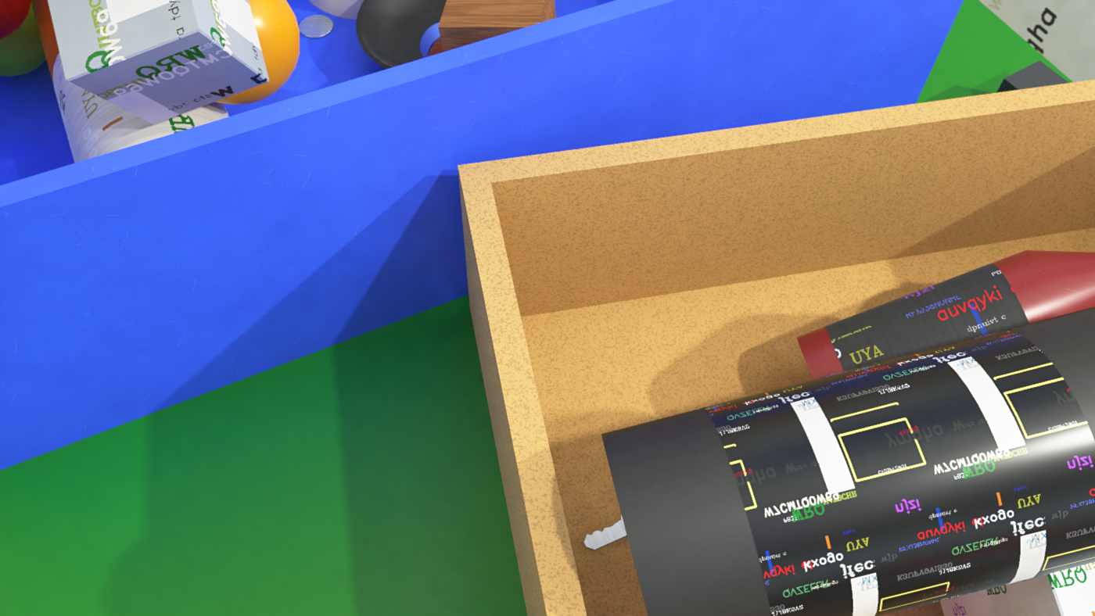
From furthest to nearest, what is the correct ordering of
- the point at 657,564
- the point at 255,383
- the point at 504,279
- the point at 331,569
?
the point at 255,383
the point at 331,569
the point at 504,279
the point at 657,564

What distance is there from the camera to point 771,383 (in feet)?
1.694

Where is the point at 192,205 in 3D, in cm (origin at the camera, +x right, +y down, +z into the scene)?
(-15.1, -4.4, 40.3)

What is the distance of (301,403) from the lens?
507mm

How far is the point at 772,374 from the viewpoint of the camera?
0.519 metres

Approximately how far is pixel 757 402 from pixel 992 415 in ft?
0.254

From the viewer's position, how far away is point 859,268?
1.842 feet

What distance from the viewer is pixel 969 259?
567 mm

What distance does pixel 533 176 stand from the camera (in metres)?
0.441

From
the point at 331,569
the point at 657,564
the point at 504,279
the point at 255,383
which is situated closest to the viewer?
the point at 657,564

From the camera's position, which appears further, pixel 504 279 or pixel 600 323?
pixel 600 323

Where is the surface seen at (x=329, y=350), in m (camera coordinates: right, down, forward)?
(-0.121, 0.024, 0.526)

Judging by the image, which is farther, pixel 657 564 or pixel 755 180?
pixel 755 180

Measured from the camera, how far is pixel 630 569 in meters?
0.457

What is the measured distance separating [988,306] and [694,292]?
0.163 m

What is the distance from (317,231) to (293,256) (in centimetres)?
1.9

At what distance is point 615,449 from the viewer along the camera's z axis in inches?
13.31

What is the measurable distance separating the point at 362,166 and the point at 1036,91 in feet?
1.115

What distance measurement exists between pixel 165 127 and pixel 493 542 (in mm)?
274

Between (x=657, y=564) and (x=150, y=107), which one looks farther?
(x=150, y=107)

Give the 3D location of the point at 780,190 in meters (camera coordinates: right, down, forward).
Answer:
(0.120, -0.061, 0.488)

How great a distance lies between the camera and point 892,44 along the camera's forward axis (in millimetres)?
545

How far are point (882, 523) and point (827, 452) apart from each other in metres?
0.028
